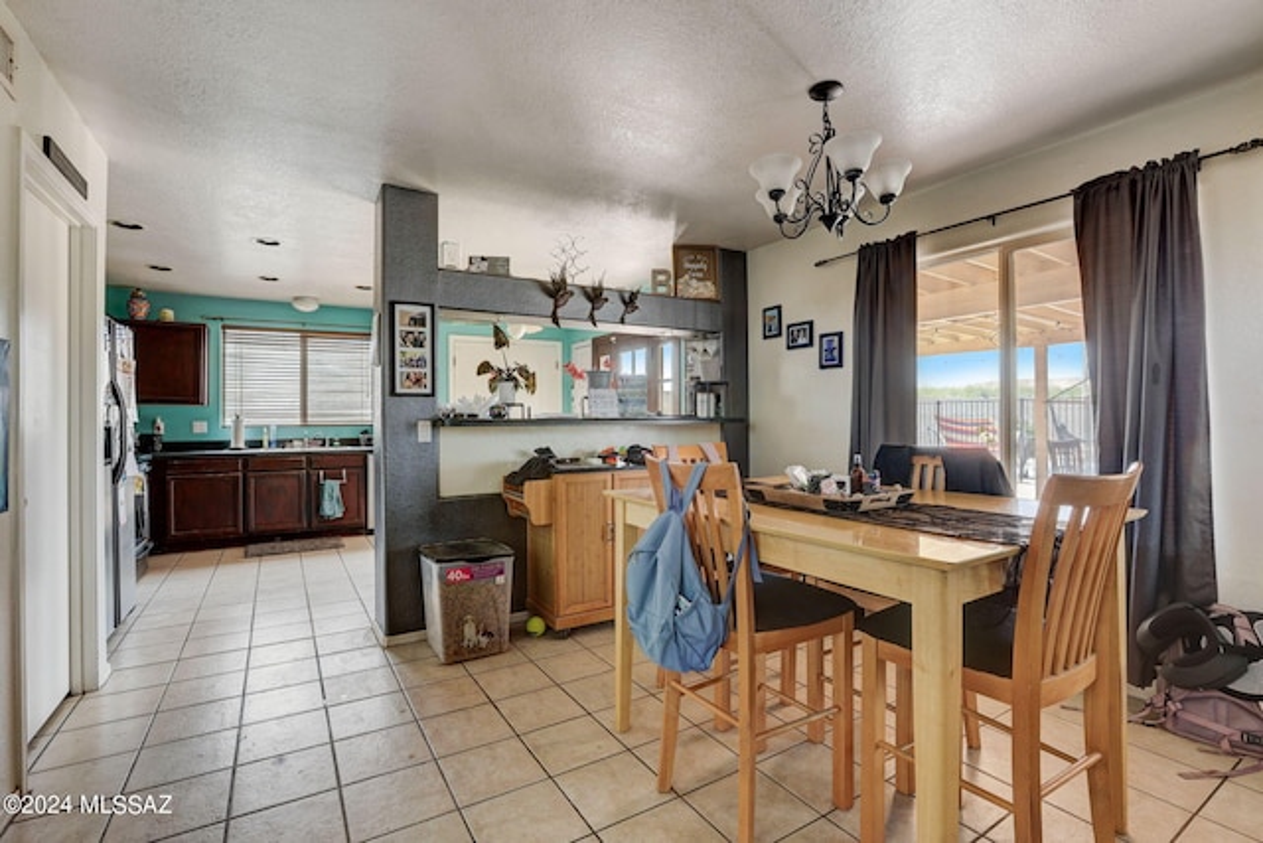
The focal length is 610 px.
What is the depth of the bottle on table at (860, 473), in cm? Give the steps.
Edge pixels: (858, 452), (859, 494)
Physical size ~ 14.6 cm
Apparent size = sqrt((859 - 858)**2 + (494 - 452)**2) = 42 px
Distance = focal length * physical size / apparent size = 610 * 14.6 / 42 = 212.0 cm
